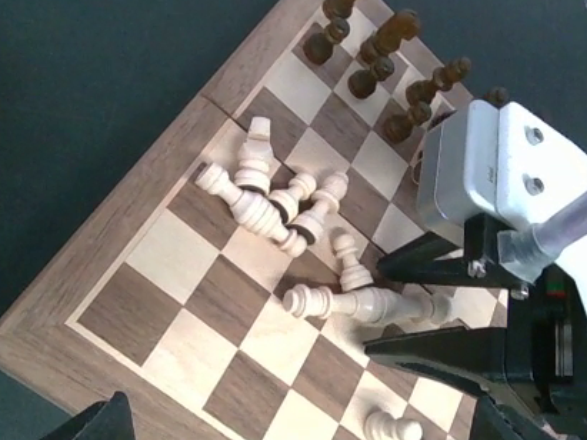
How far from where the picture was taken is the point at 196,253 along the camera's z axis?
0.243m

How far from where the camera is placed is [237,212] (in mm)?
247

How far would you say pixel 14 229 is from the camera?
0.765ft

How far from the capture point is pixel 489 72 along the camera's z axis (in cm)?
42.7

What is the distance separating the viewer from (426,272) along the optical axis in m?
0.274

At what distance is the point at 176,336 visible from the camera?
23.0 cm

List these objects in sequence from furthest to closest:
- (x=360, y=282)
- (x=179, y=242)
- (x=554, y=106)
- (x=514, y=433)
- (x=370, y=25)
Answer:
(x=554, y=106) → (x=370, y=25) → (x=360, y=282) → (x=179, y=242) → (x=514, y=433)

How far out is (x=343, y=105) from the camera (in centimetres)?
31.0

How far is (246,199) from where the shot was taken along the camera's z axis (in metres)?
0.246

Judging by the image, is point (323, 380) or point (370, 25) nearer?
point (323, 380)

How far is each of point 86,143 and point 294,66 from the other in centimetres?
11.4

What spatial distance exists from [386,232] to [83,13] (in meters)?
0.187

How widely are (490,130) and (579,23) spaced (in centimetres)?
42.9

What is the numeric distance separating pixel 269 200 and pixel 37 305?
0.105 meters

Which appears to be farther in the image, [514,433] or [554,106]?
[554,106]

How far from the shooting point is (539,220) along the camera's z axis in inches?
6.48

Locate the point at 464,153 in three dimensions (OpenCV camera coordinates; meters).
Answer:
(0.053, -0.020, 0.172)

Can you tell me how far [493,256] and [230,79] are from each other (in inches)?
6.39

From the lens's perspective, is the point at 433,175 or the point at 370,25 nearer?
the point at 433,175

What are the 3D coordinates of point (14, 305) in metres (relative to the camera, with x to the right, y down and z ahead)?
(-0.103, 0.031, 0.205)

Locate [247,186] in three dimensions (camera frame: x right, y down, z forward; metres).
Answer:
(-0.020, -0.015, 0.251)

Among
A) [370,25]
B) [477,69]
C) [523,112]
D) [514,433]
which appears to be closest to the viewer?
[514,433]

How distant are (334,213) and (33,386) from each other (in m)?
0.157
